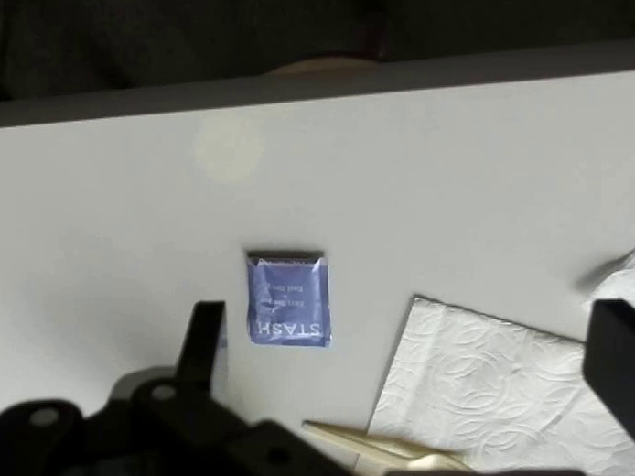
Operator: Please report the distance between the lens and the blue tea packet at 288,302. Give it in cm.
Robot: 50.0 cm.
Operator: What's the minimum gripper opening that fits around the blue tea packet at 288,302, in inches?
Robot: 2.4 in.
